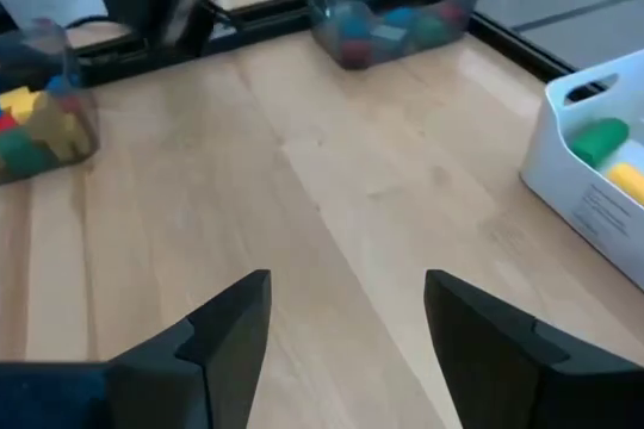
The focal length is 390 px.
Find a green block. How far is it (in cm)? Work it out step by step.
Location: (599, 138)
Edges: (587, 125), (612, 151)
Apparent span = √((612 − 587)² + (151 − 125)²) = 36 px
Actual span ≈ 3.0 cm
Depth = focal length × actual span / apparent span = 390 × 3.0 / 36 = 32.5 cm
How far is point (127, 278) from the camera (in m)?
0.300
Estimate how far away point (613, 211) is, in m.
0.262
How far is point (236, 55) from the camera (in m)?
0.502
